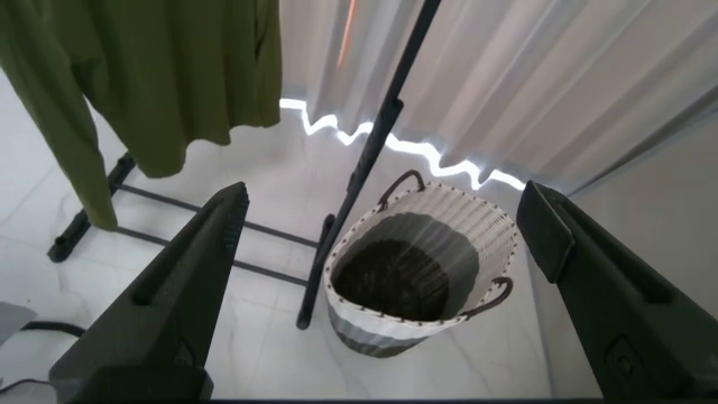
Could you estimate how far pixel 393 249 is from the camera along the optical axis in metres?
1.163

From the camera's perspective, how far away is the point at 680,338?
110 mm

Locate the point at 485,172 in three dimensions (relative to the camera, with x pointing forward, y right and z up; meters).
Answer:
(1.525, 0.537, 0.127)

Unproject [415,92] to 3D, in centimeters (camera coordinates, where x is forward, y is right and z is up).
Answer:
(131.6, 21.1, 39.8)

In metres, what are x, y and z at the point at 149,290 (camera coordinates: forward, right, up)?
(0.134, -0.077, -0.033)

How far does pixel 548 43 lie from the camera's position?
1055mm

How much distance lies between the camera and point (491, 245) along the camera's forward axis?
970 mm

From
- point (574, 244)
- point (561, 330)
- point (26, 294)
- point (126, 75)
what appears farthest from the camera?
point (561, 330)

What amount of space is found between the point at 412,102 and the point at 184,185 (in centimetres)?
85.5

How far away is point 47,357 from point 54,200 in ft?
1.495

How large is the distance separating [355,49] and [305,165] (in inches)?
17.67

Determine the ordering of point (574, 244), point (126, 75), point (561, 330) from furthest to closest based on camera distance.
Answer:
point (561, 330), point (126, 75), point (574, 244)

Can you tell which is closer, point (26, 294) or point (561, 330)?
point (26, 294)

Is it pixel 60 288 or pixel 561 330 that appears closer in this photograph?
pixel 60 288

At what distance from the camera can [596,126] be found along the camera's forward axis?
1.244m

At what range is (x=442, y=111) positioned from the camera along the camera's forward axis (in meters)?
1.365

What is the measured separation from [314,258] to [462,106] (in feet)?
2.504

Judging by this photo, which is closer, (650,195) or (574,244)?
(574,244)

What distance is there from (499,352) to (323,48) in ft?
3.838

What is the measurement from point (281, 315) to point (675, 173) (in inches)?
48.76

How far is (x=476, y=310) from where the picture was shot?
72.6 cm

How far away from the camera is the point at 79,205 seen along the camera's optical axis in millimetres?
1085

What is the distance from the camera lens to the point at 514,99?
4.078ft
